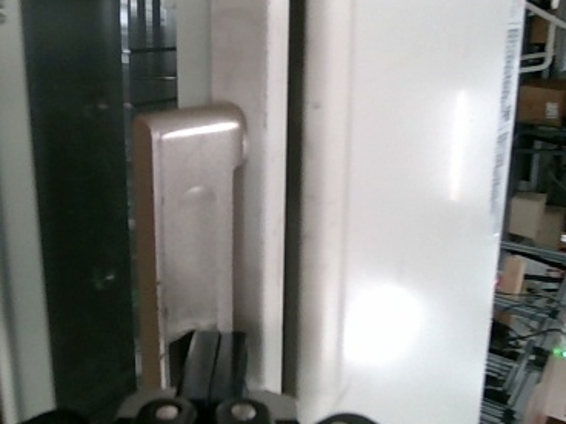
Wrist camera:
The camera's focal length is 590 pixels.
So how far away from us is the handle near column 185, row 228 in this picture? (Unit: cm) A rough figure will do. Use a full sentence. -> The distance between the lens and the handle near column 185, row 228 is 15 centimeters.
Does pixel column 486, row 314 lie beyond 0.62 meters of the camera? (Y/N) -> N
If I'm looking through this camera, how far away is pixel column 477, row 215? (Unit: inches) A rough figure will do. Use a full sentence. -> Pixel column 477, row 215 lies at roughly 11 inches from the camera.
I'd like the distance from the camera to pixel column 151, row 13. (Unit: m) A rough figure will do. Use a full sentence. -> Looking through the camera, pixel column 151, row 13 is about 0.19 meters away.
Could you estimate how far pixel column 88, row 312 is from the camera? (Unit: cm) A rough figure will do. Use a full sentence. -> The distance from the camera to pixel column 88, row 312 is 25 centimeters.
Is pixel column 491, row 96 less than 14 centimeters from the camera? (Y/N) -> N
